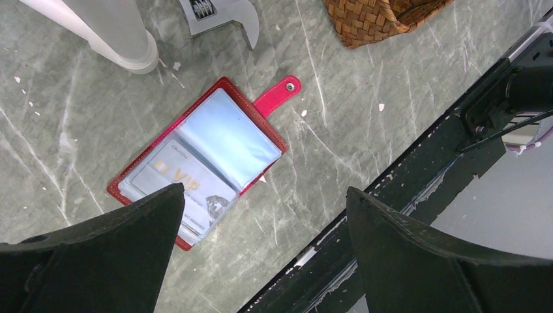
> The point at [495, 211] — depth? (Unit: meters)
0.463 meters
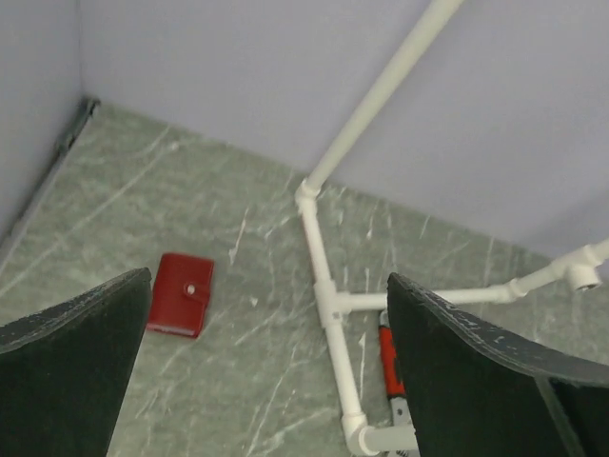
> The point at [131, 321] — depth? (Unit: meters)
0.129 meters
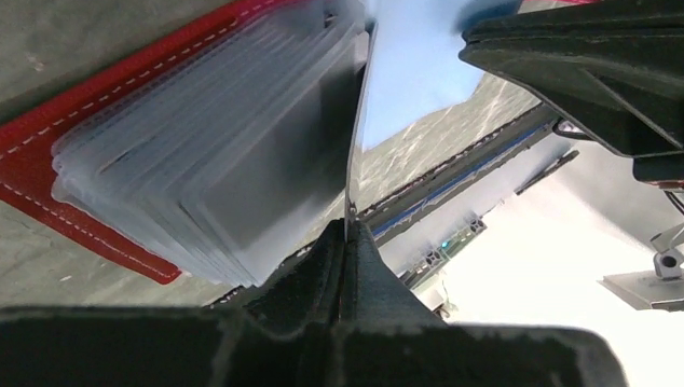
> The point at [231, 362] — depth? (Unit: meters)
0.035 meters
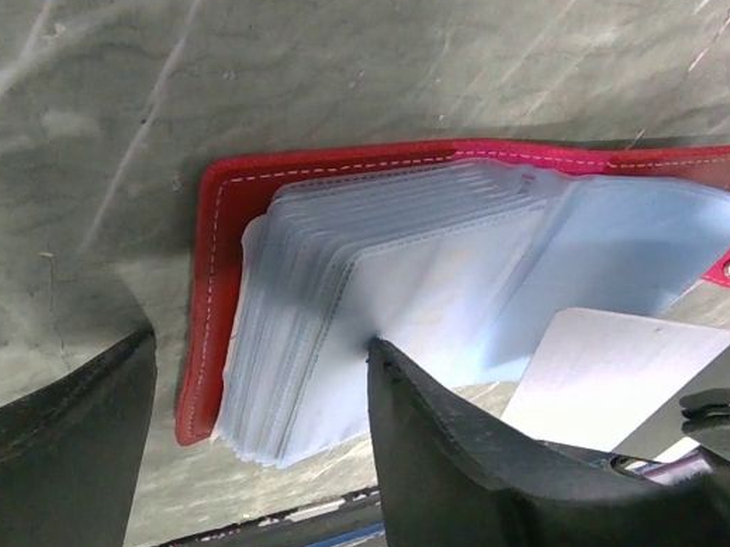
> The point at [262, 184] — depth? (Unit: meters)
0.120 meters
